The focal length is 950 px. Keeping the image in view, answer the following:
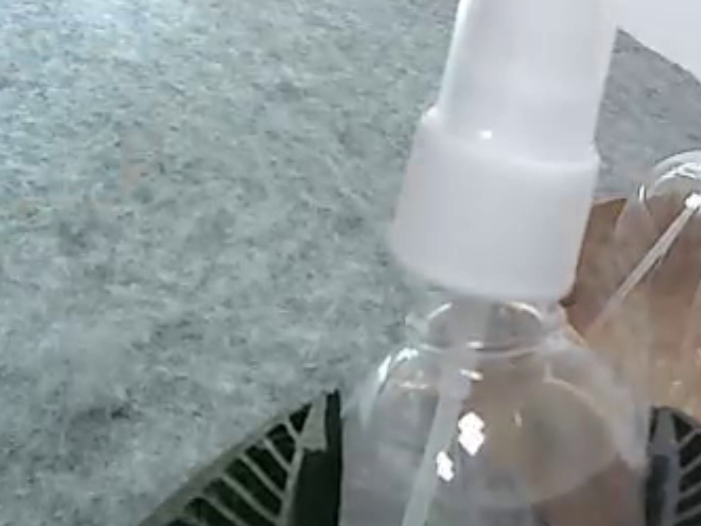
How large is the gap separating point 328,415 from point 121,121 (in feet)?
0.740

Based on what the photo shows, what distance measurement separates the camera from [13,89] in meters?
0.333

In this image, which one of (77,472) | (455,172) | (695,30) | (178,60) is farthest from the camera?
(695,30)

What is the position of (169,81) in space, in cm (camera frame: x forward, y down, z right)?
(35.9, -6.7, -6.5)

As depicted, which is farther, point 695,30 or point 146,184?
point 695,30

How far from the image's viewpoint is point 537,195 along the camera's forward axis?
0.364 ft

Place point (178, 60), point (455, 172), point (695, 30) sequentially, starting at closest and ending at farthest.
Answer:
1. point (455, 172)
2. point (178, 60)
3. point (695, 30)

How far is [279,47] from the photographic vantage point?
0.397 meters

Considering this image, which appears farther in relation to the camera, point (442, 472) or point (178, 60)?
point (178, 60)

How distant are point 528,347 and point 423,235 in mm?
21

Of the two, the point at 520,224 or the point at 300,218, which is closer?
the point at 520,224

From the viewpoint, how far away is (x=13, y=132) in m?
0.319

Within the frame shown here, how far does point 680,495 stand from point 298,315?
0.186 metres

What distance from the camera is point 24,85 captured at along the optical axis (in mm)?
336

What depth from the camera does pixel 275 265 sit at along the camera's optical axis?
302 mm

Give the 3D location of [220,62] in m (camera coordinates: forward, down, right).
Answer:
(0.378, -0.078, -0.050)

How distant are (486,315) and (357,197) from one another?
8.63 inches

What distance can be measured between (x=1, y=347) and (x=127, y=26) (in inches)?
6.47

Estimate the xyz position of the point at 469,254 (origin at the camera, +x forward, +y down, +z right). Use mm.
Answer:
(114, -1, 14)

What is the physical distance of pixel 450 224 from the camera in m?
0.114

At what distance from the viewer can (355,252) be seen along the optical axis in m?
0.315

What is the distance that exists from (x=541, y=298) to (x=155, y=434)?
0.502 feet

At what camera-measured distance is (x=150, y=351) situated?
10.52 inches
